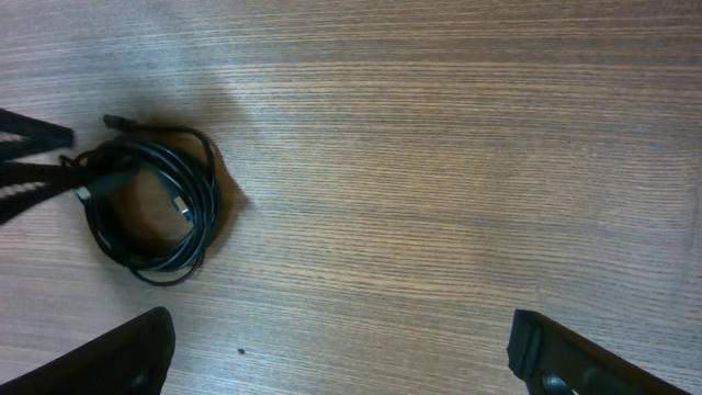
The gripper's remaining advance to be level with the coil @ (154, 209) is 6.6 in.
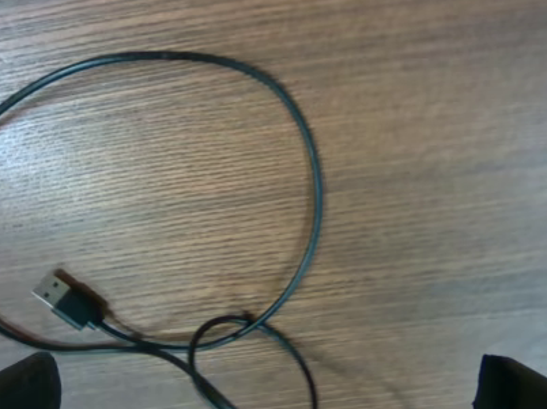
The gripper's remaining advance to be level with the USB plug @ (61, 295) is 4.0 in.
